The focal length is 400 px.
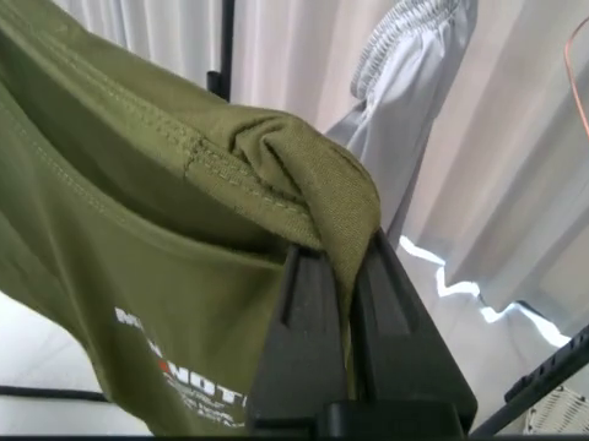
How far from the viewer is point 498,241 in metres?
1.243

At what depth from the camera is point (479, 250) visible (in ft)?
4.191

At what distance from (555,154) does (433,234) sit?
0.504 m

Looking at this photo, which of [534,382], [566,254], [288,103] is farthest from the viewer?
[288,103]

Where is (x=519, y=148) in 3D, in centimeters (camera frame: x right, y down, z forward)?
(61.7, -19.8, 107.7)

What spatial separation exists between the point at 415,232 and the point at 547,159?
1.759 feet

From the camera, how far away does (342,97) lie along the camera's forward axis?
1398mm

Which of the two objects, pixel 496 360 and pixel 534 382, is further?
pixel 496 360

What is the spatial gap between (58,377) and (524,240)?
4.435 feet

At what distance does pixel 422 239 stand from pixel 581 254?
49.6 cm

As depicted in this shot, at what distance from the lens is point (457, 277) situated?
1364 millimetres

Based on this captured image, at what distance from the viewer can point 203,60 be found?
1.684 metres

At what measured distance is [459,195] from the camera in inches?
51.23

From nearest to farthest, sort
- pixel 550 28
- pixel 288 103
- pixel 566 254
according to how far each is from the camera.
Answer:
pixel 550 28 → pixel 566 254 → pixel 288 103

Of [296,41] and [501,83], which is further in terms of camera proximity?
[296,41]

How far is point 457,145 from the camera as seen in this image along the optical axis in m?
1.217

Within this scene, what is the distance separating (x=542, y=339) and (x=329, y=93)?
43.80 inches

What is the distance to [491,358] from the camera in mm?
1223

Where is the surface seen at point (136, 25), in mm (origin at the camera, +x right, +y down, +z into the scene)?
(-714, -885, 1784)

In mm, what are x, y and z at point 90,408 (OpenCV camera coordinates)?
(-495, 456, 954)

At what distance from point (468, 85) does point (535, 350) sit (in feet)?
2.846

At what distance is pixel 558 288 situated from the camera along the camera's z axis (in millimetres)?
1242
